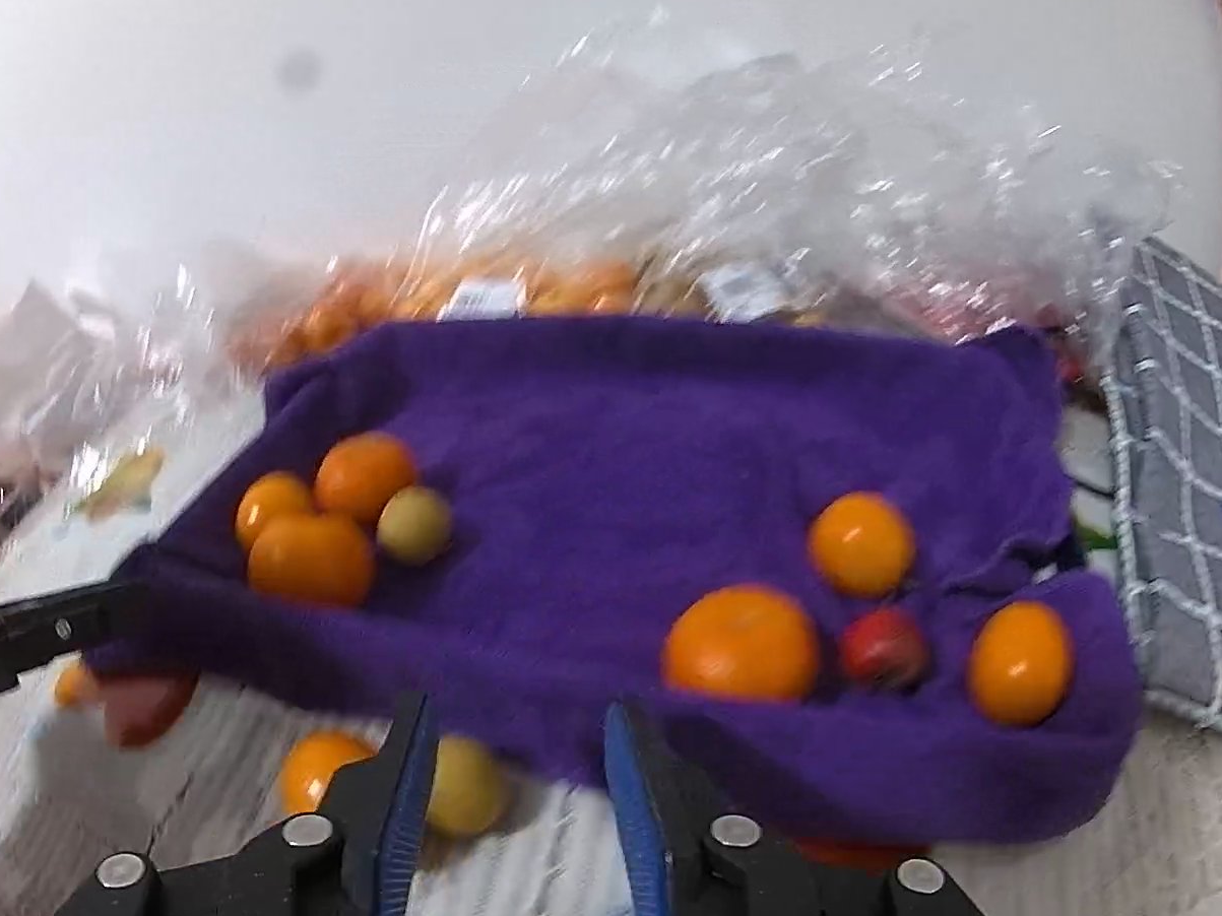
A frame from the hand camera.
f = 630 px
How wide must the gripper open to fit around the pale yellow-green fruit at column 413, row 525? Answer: ~27 millimetres
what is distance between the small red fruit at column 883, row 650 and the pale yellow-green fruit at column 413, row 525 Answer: ~158 millimetres
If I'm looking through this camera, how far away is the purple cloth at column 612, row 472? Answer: ~252 millimetres
